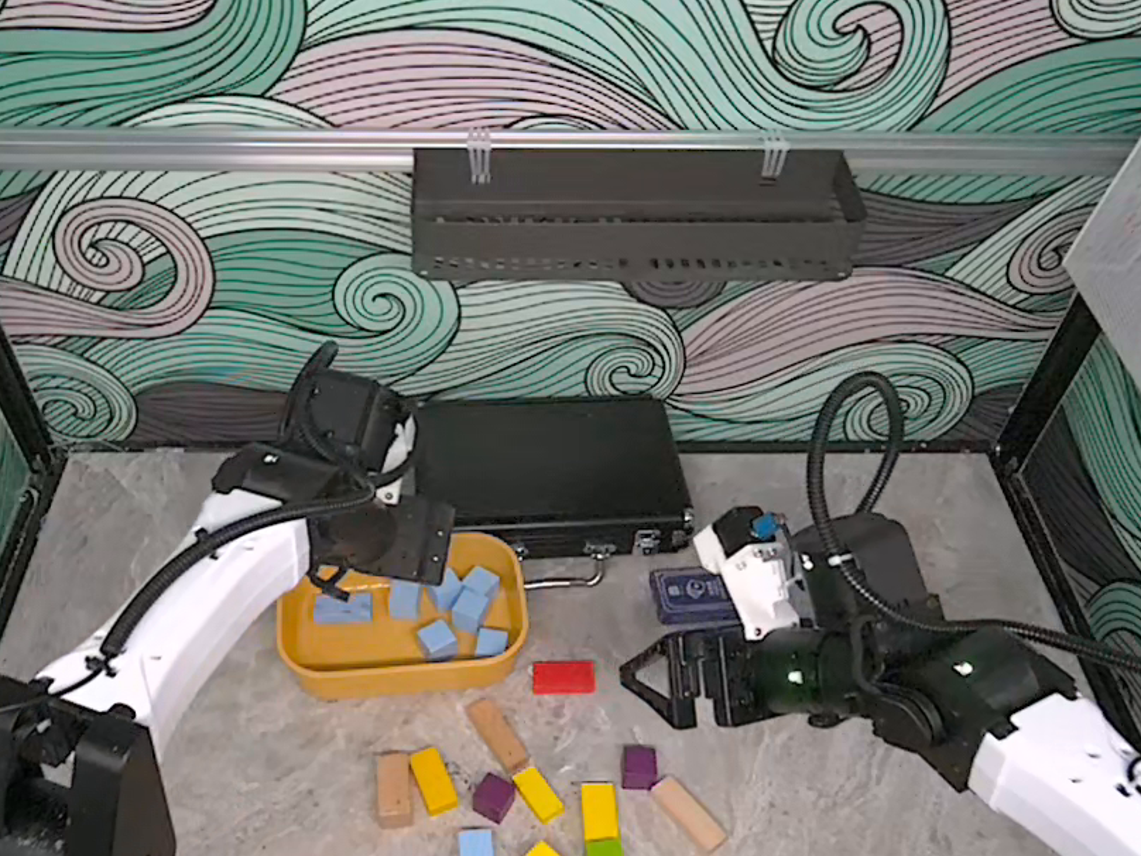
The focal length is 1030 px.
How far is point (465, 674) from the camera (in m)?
1.026
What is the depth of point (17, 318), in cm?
113.0
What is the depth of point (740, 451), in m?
1.268
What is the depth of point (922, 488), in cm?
120.4
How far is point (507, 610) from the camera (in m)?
1.068
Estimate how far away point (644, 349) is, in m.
1.185
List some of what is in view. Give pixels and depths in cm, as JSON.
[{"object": "purple cube", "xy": [494, 795], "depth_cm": 93.1}, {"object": "black ribbed case", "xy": [487, 461], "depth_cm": 118.1}, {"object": "yellow block", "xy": [534, 791], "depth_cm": 94.2}, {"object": "red flat block", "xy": [545, 674], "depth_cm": 103.9}]
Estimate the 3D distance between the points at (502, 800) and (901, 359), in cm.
69.7
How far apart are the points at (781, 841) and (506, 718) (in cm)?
27.4
